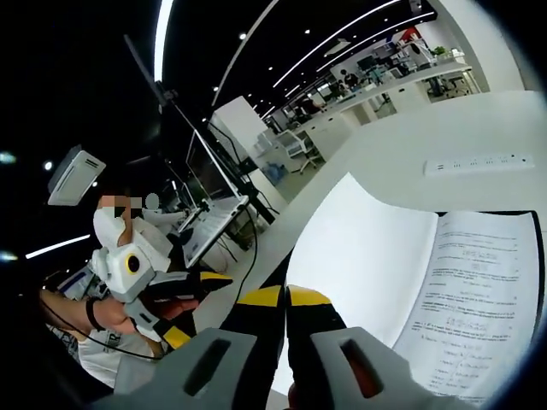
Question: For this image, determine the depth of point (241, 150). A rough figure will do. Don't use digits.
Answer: Four hundred twenty-four centimetres

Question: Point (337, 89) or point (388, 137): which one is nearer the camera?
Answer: Point (388, 137)

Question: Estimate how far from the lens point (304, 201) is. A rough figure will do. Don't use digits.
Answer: Fifty-seven centimetres

